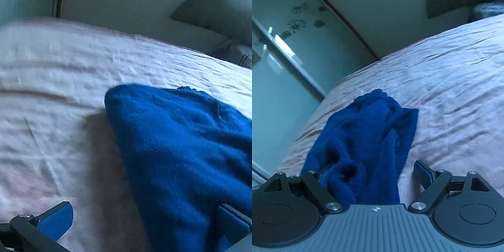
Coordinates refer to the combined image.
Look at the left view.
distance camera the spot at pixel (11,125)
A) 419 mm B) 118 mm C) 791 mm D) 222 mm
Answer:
D) 222 mm
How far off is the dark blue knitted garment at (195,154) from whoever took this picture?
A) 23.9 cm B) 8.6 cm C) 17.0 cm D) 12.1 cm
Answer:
C) 17.0 cm
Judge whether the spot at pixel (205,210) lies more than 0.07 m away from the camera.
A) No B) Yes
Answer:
B) Yes
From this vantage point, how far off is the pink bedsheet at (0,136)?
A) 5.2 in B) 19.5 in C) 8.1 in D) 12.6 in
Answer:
C) 8.1 in
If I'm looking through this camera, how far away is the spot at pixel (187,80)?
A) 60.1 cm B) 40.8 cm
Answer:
B) 40.8 cm
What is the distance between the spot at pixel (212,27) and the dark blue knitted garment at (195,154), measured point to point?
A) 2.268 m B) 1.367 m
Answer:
B) 1.367 m
